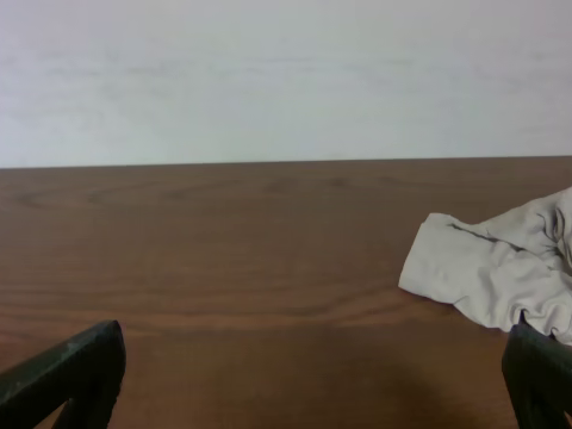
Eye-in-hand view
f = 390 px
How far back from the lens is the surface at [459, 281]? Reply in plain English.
Close to 342 millimetres.
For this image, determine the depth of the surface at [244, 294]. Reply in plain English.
356 millimetres or so.
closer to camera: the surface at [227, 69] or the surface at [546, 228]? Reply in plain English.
The surface at [546, 228] is nearer.
